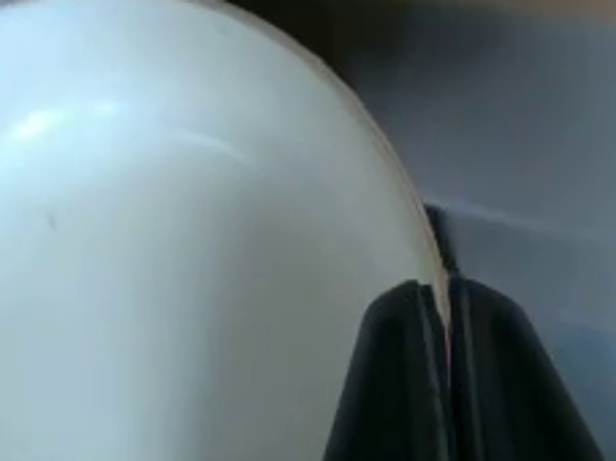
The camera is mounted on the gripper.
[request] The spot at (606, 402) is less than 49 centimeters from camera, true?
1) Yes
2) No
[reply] 2
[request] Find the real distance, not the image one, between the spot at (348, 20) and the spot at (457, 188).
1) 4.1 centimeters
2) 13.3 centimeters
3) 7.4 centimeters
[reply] 2
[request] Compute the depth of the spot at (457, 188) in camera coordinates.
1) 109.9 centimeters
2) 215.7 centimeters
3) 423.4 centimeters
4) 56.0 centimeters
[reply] 4
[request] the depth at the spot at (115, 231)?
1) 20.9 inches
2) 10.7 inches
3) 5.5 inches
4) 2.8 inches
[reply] 2
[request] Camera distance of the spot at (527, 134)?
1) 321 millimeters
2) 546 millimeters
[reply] 2
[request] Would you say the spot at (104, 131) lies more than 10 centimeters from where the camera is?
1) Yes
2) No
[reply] 1
